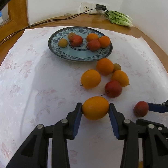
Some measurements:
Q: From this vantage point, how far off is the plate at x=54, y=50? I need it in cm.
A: 16.8 cm, roughly.
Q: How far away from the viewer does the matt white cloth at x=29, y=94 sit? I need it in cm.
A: The matt white cloth at x=29, y=94 sits about 12.1 cm away.
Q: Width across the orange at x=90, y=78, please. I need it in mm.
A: That'd be about 36 mm.
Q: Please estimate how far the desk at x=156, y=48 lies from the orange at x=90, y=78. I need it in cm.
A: 56.5 cm or so.
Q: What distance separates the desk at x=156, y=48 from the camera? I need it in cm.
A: The depth is 42.2 cm.
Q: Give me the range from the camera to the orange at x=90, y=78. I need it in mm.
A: Looks like 137 mm.
